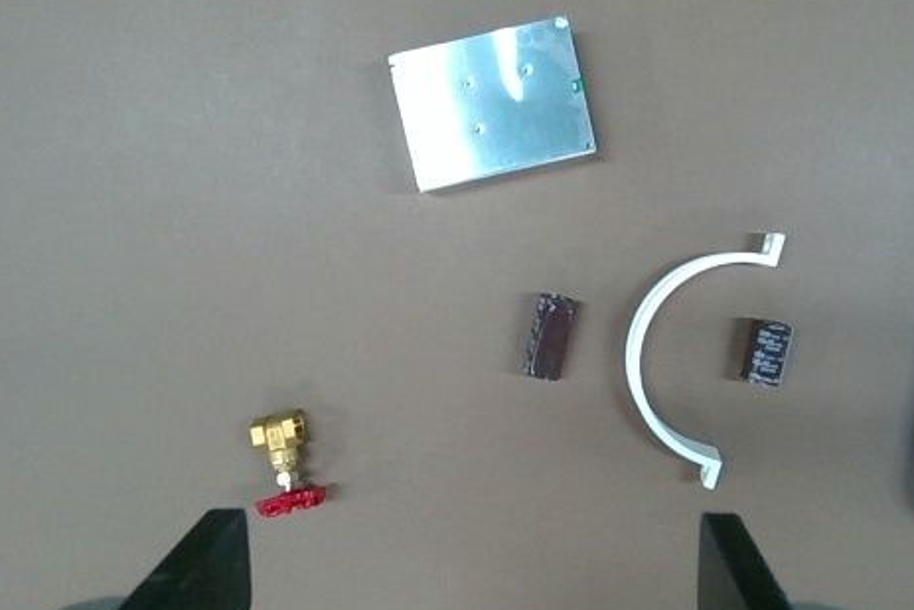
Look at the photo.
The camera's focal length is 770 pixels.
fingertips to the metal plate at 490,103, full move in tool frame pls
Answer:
0.012 m to the left, then 0.143 m up, then 0.393 m forward.
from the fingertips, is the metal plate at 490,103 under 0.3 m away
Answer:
Nope.
